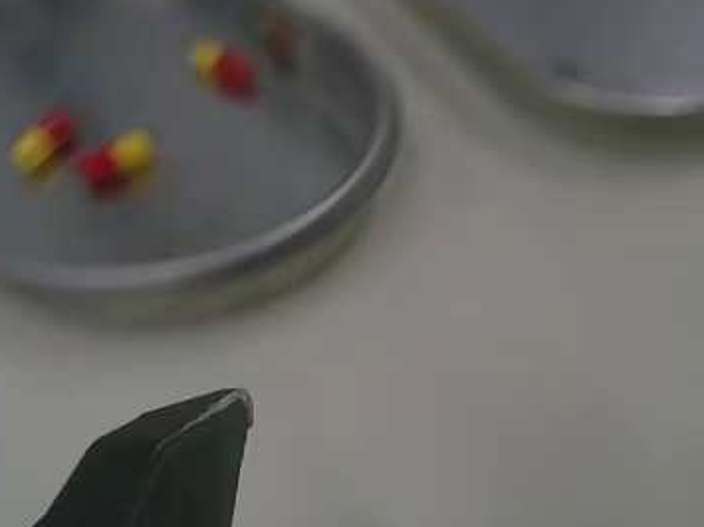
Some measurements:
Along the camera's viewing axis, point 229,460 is 9 cm out.
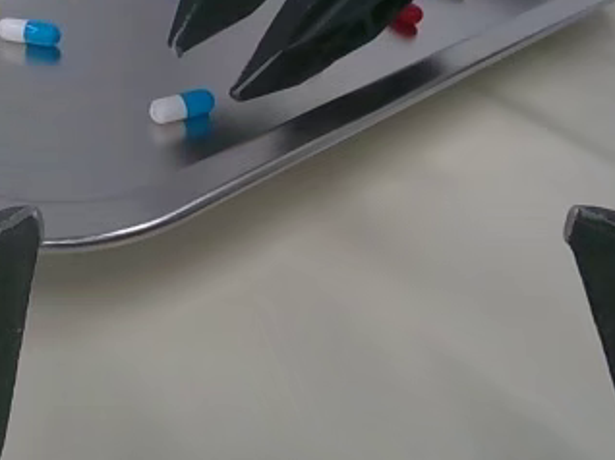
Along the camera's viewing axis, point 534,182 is 22 cm out.
